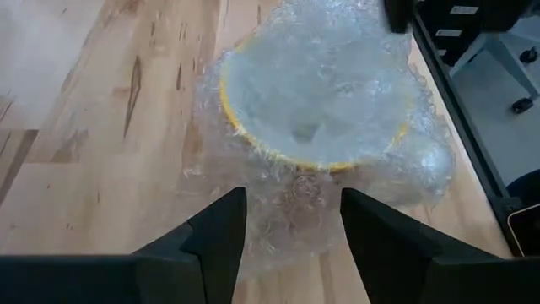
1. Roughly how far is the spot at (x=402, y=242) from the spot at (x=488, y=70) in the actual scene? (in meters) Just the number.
1.649
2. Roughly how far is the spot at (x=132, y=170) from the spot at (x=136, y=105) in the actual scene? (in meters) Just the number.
0.066
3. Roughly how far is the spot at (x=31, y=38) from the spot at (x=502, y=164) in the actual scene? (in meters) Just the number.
1.345
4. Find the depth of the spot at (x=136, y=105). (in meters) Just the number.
0.241
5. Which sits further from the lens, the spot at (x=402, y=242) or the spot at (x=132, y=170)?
spot at (x=132, y=170)
